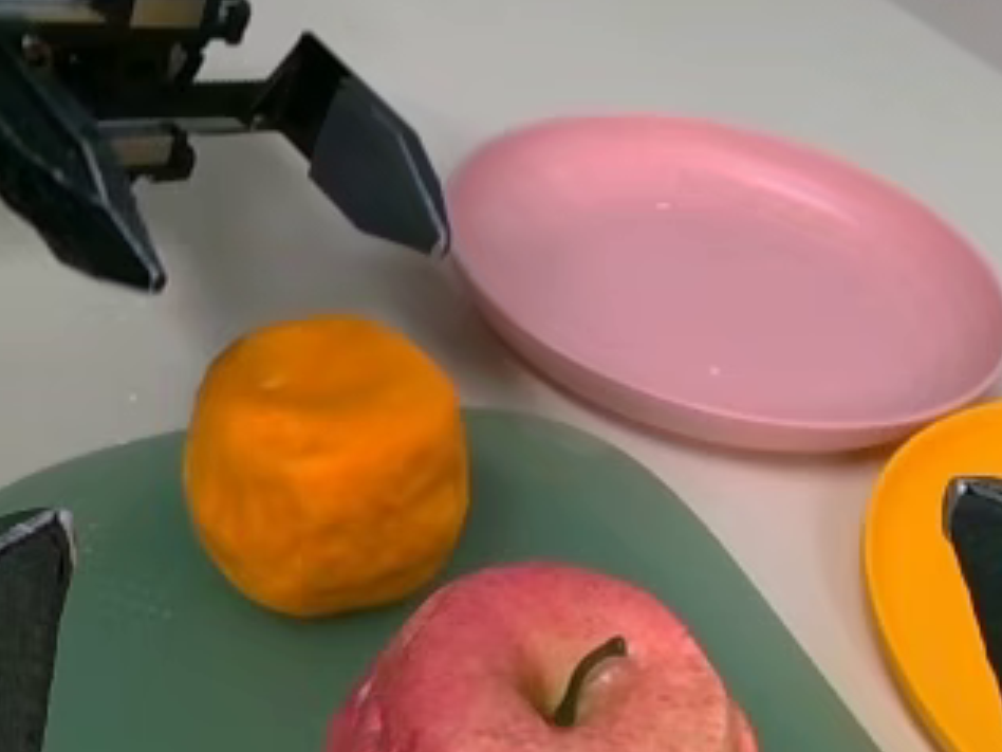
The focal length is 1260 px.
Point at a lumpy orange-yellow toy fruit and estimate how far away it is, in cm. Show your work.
Pixel: (328, 433)
Opposite edges: (300, 323), (351, 610)
Apparent size = √((351 - 300)² + (610 - 323)²) = 291 px
Real size ≈ 6.7 cm
Depth = focal length × real size / apparent size = 1260 × 6.7 / 291 = 29.0 cm
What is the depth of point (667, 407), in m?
0.362
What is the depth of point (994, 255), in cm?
48.9
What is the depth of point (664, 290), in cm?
43.3
